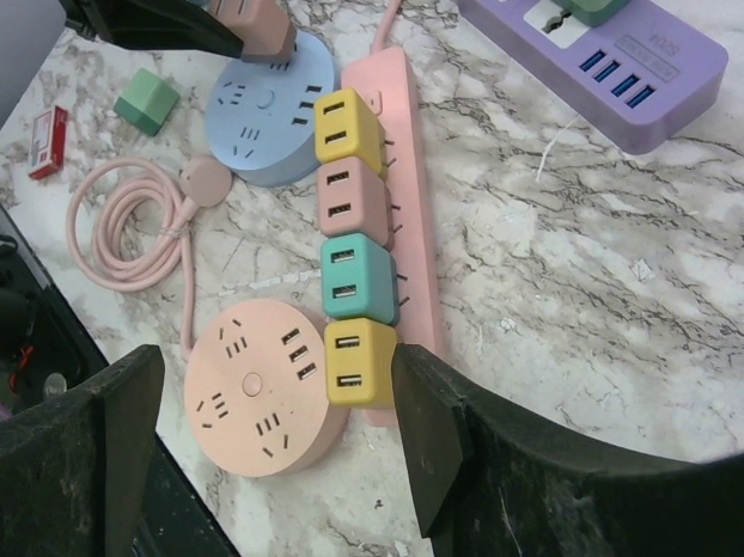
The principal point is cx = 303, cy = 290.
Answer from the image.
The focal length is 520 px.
**Question:** quick one: x, y, z of the teal cube plug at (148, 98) from the camera in cm? axes x right, y down, z forward.
**Answer:** (-13.0, -16.1, 43.4)

